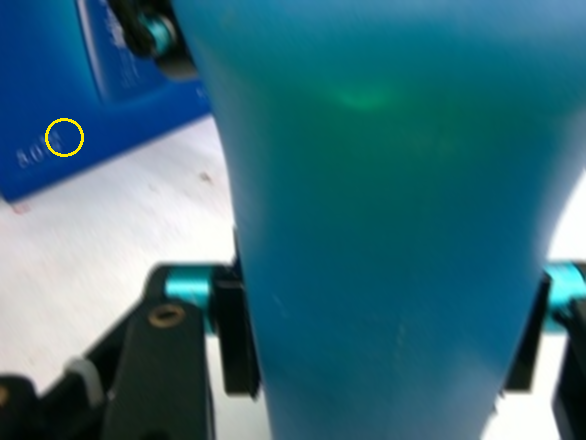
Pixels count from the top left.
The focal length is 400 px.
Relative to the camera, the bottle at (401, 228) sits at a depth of 4.9 cm.
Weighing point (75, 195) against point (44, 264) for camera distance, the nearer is point (44, 264).
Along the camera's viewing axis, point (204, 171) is 34.8 cm out.
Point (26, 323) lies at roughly 23.3 cm from the camera.
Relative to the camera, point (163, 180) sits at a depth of 33.8 cm.
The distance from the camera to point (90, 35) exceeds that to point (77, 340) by 8.7 cm.
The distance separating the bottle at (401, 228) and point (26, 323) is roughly 25.2 cm.
